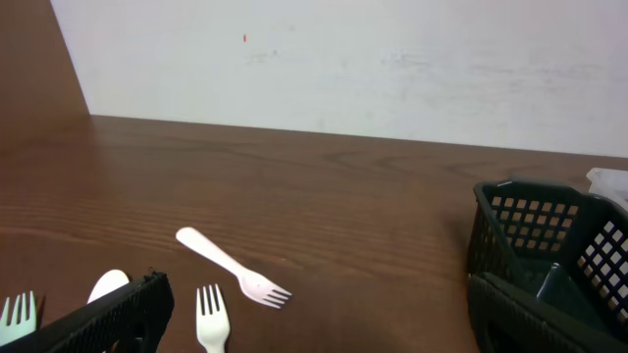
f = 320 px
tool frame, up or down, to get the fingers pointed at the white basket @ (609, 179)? Down
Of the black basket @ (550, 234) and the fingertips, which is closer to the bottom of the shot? The fingertips
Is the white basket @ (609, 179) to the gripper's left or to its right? Right
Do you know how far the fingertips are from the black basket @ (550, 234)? 33.8 cm
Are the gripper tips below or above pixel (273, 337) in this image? Above
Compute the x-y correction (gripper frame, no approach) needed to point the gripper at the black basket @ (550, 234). Right 24.4 cm, down 12.6 cm
